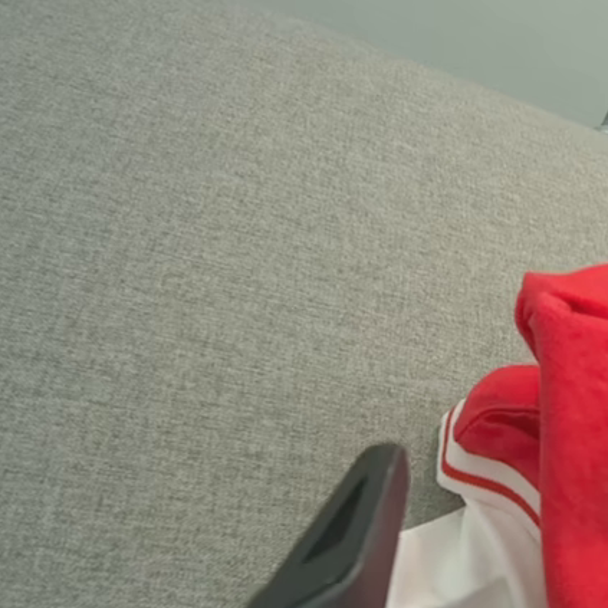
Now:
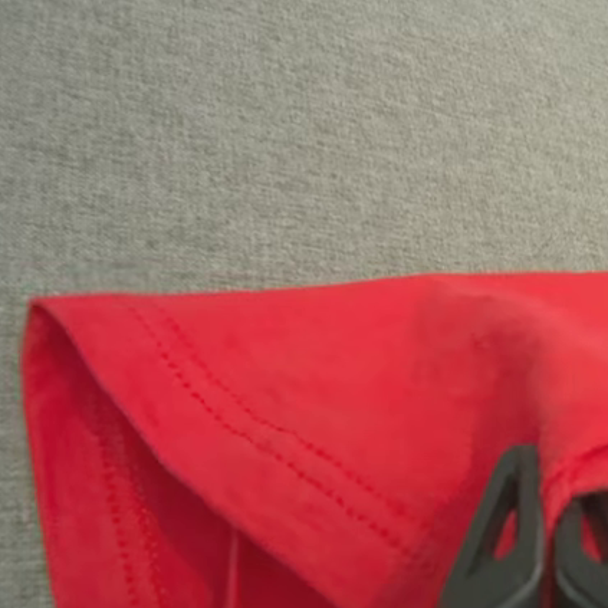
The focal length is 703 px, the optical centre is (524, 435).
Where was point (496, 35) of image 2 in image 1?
[581, 190]
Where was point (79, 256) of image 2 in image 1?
[298, 271]
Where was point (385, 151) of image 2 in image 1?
[492, 243]
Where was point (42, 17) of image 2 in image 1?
[295, 158]
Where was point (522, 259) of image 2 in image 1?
hidden
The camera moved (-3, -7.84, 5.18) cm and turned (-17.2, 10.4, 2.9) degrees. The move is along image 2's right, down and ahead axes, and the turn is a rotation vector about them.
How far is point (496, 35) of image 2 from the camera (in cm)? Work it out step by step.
Match in image 1: (581, 190)
Lens distortion: small
Corrected for the turn = (581, 190) rotated by (17.2, -10.4, -2.9) degrees = (430, -85)
Parallax in y = -85 - 35 = -120 px
Pixels from centre = -85 - 435 = -520 px
Depth = (focal length * move down - pixels from centre * move ahead) / parallax = (703 * (-7.84) - (-520) * 5.18) / (-120) = (-5511.52 - (-2693.6)) / (-120) = -2817.92 / (-120) = 23.5 cm
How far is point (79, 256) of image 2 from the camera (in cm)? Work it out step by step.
Match in image 1: (298, 271)
Lens distortion: too large to triangulate
Depth by eye: about 13.9 cm
